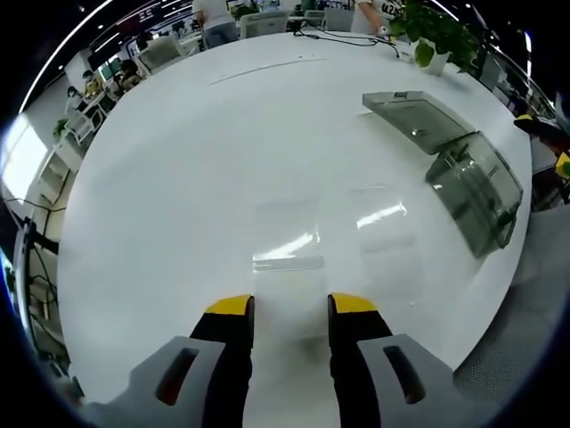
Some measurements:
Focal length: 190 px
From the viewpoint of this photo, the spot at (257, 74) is 299 mm away.
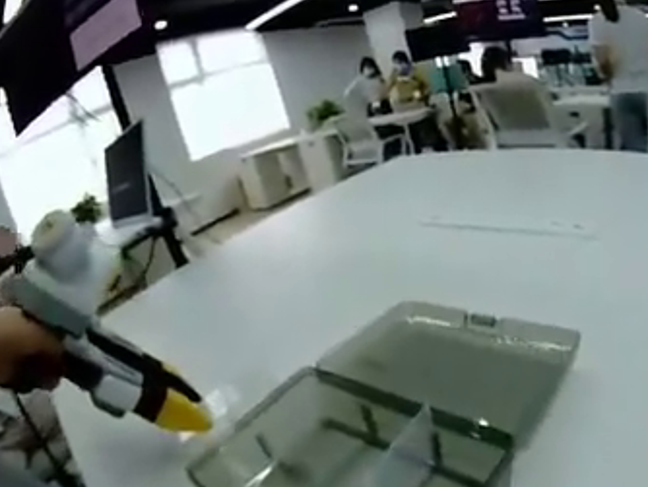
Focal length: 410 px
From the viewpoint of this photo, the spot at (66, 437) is 368 mm away.
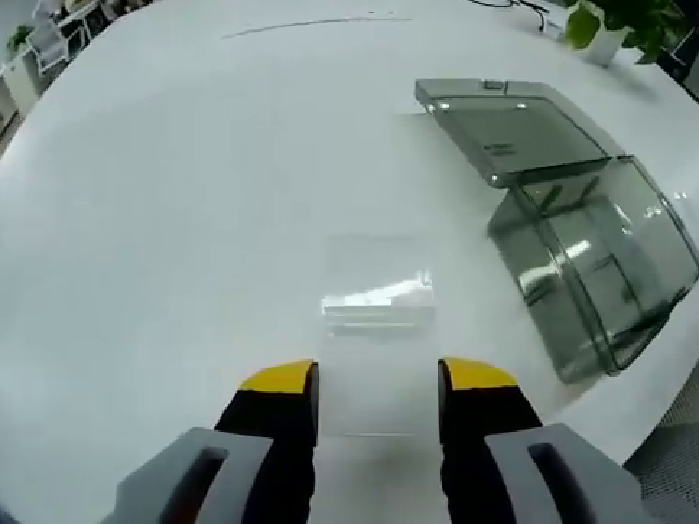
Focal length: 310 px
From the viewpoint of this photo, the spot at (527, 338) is 143 mm away.
